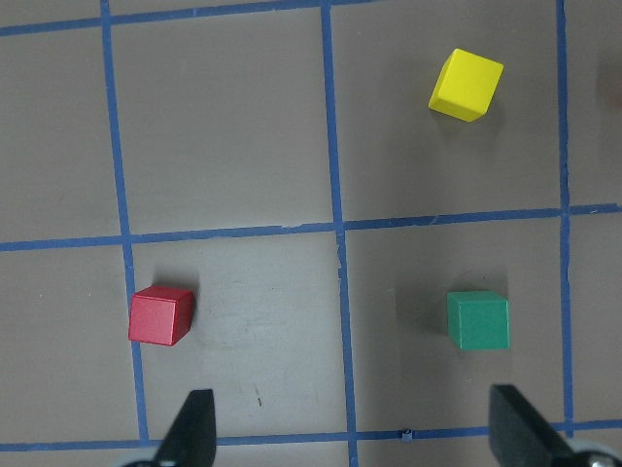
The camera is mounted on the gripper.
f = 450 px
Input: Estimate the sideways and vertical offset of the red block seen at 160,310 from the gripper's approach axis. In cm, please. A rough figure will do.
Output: 17 cm left, then 5 cm down
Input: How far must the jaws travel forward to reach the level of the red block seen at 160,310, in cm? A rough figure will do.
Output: 29 cm
